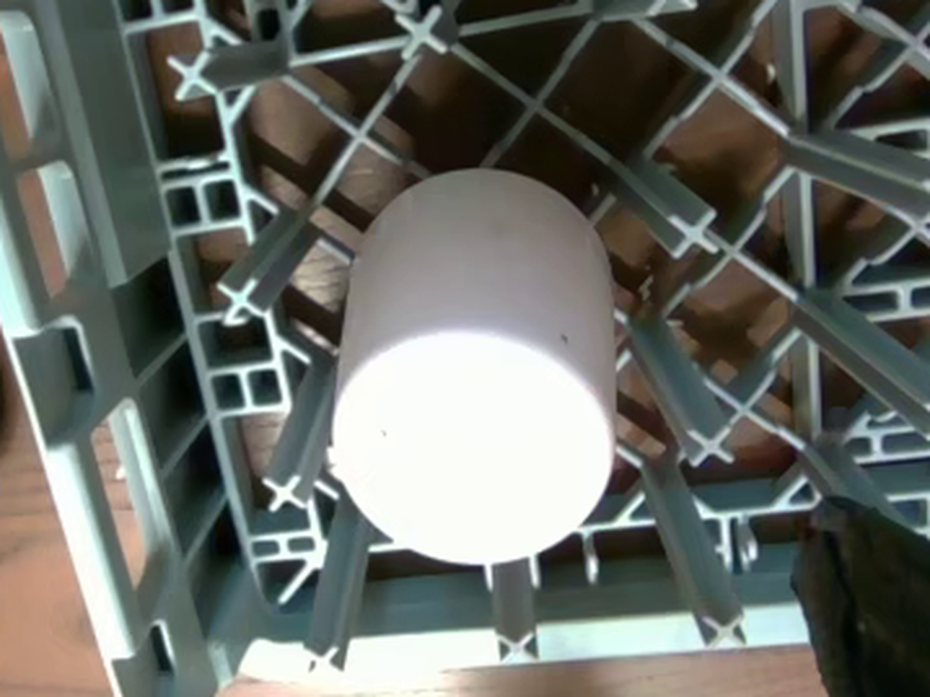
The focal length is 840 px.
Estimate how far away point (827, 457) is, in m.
0.276
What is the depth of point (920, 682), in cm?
7.2
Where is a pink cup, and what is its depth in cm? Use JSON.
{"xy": [472, 366], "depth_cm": 16.3}
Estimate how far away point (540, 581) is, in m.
0.298
